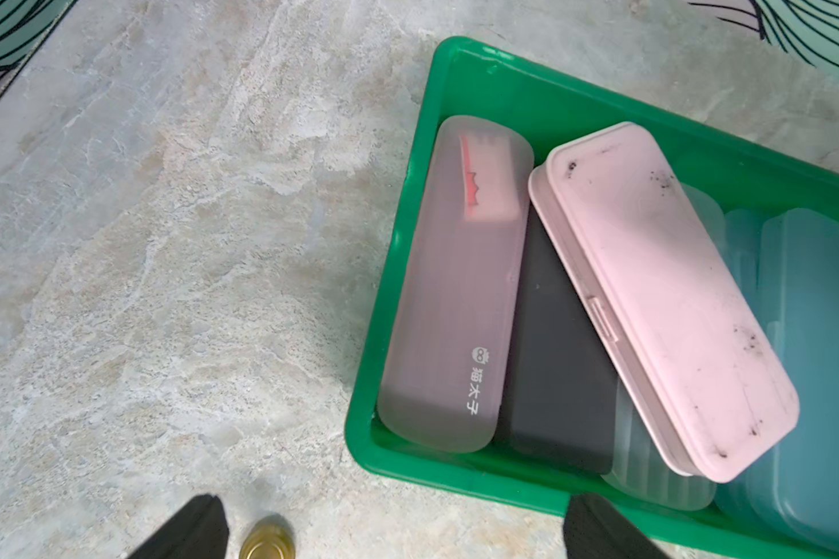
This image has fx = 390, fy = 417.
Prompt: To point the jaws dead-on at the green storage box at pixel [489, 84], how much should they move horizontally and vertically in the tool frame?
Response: The sideways and vertical offset from the gripper's axis to the green storage box at pixel [489, 84] is 6.4 centimeters right and 8.7 centimeters up.

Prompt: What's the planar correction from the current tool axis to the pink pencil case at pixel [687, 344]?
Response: In the gripper's frame, pointing the fingers straight at the pink pencil case at pixel [687, 344] calls for a shift of 17.2 centimeters right and 4.2 centimeters down.

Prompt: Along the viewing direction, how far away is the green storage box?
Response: The camera is 26.6 centimeters from the green storage box.

